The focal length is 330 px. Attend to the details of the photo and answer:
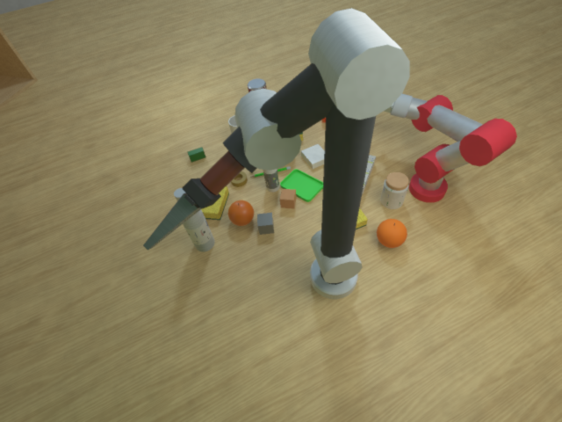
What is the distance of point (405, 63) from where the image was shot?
38.1 centimetres

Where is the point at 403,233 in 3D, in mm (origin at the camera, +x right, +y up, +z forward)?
(326, -60, 883)

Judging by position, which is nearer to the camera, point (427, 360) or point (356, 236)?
point (427, 360)

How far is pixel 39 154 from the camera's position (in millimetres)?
1326

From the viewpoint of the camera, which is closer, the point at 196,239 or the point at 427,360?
the point at 427,360

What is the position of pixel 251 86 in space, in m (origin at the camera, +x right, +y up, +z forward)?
(-0.115, 0.484, 1.294)

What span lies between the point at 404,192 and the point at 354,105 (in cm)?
60.7

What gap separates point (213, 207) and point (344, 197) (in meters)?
0.560

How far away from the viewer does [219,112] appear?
4.569ft

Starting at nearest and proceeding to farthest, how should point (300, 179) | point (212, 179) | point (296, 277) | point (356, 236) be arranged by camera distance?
point (212, 179) → point (296, 277) → point (356, 236) → point (300, 179)

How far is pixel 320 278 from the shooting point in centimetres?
85.6

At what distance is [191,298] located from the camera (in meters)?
0.890

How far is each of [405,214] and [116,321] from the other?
2.823ft

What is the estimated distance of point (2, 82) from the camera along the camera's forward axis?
1689 mm

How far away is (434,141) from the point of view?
1.179 m

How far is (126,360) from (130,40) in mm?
1780

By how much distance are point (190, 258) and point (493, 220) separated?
0.881m

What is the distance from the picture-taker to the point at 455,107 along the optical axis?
1.282m

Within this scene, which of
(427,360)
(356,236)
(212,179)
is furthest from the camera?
(356,236)

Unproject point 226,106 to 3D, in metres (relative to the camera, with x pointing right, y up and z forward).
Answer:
(-0.234, 0.443, 1.415)

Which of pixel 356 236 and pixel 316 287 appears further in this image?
pixel 356 236

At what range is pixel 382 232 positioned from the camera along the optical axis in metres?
0.894

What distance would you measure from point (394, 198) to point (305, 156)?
348 mm
